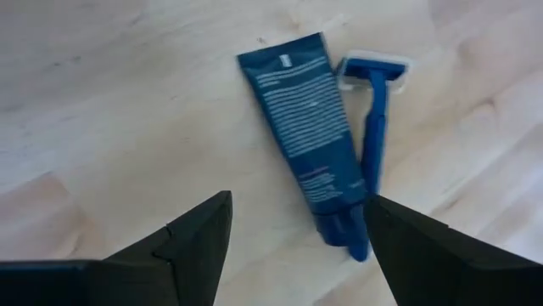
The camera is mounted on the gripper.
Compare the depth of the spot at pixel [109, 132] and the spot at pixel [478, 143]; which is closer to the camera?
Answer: The spot at pixel [109, 132] is closer.
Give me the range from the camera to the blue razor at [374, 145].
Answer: Roughly 14.8 centimeters.
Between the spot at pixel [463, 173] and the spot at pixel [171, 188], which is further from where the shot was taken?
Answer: The spot at pixel [463, 173].
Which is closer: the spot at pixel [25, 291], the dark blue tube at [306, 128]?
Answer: That's the spot at pixel [25, 291].
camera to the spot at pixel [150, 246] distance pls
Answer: Close to 6.3 centimeters.
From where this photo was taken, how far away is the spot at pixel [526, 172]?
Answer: Its depth is about 21.9 centimeters.
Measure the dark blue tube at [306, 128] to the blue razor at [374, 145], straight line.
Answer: Approximately 4.1 centimeters.
